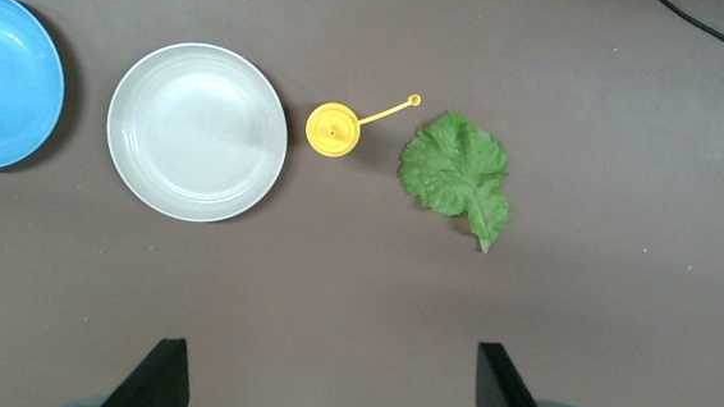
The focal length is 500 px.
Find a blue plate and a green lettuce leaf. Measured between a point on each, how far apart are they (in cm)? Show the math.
Blue plate: at (9, 65), depth: about 54.5 cm
Green lettuce leaf: at (452, 164), depth: about 57.7 cm
Gap across the image: about 50.8 cm
Depth gap = 57.7 - 54.5 = 3.2 cm
Distance = sqrt(gap across the image^2 + depth gap^2) = sqrt(50.8^2 + 3.2^2) = 50.9 cm
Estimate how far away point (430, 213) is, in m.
0.599
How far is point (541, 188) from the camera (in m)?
0.600
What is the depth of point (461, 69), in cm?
57.5
